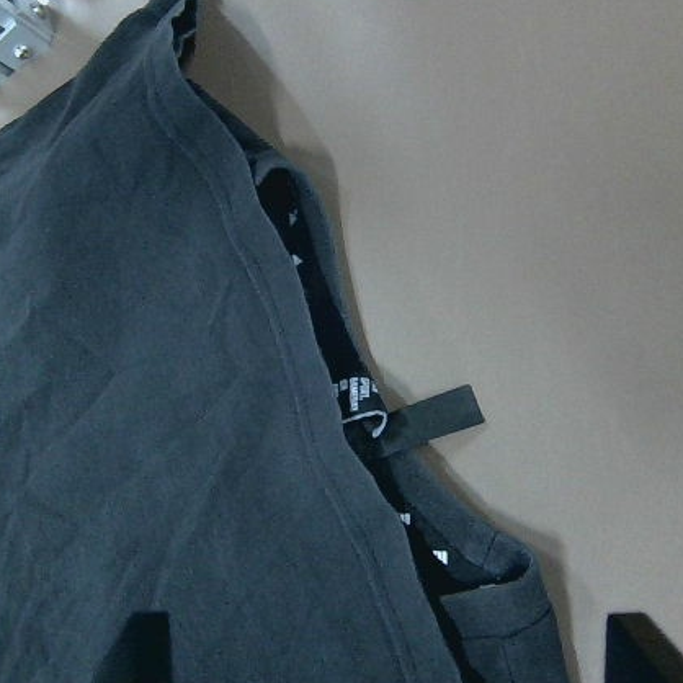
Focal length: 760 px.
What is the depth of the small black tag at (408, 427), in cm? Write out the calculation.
Actual size ≈ 5.0 cm
Endpoints: (353, 447), (476, 403)
Size in the image = sqrt((476 - 353)^2 + (447 - 403)^2) = 131 px
Depth = focal length * actual size / size in the image = 760 * 5.0 / 131 = 29.0 cm
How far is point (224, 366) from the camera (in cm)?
33.4
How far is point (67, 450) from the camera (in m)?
0.372
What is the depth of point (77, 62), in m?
0.439
